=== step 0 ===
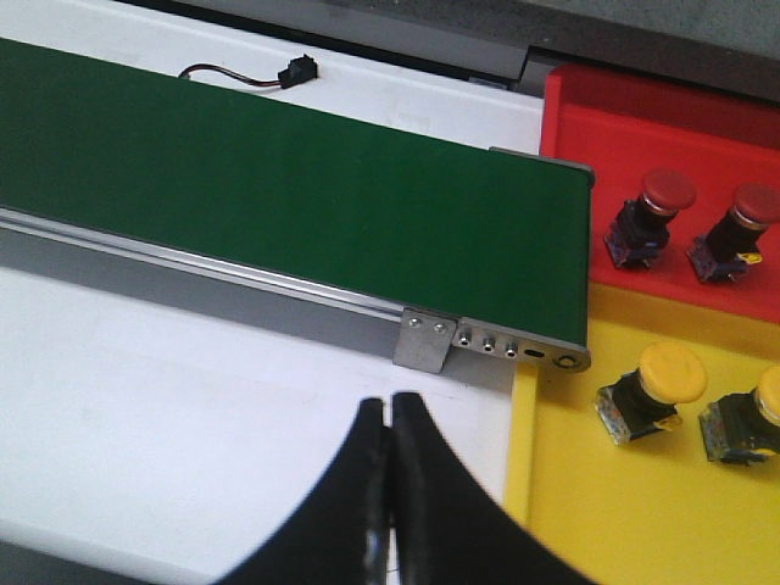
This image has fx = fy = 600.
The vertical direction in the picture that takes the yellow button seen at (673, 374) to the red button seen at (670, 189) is up.
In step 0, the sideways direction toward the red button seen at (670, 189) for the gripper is right.
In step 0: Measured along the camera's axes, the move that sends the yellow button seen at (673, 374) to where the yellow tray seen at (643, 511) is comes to 5 millimeters left, 87 millimeters down and 28 millimeters forward.
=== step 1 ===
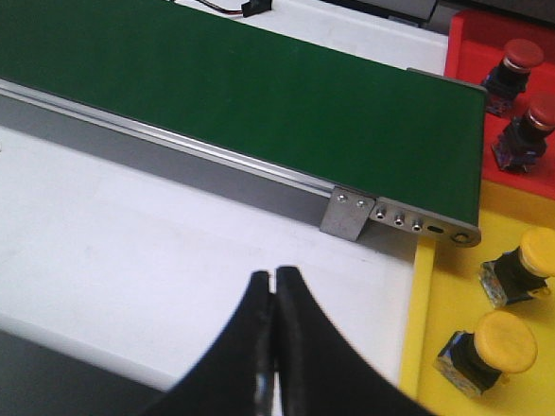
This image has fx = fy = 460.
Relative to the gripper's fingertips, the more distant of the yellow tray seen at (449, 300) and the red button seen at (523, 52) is the red button.
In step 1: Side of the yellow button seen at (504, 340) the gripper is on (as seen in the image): left
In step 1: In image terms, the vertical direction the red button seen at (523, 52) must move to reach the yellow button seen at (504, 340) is down.
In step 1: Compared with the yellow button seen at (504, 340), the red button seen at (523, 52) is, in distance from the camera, farther.
